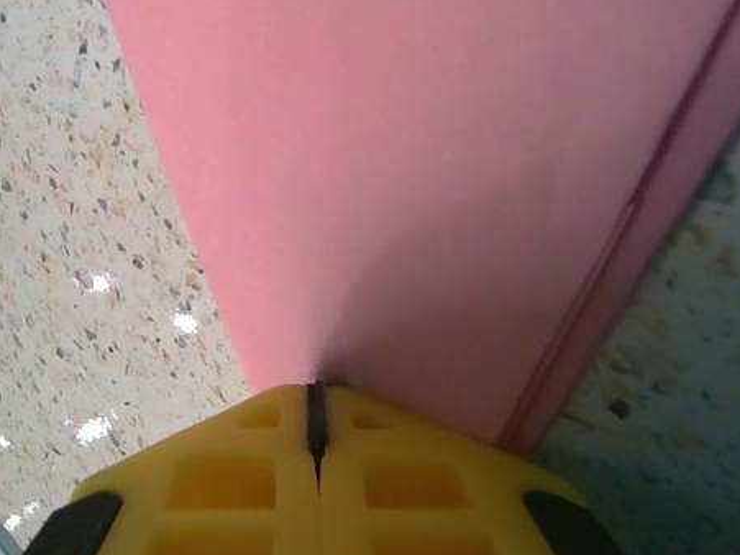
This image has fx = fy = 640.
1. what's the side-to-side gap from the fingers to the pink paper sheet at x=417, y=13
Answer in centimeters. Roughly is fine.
1cm right
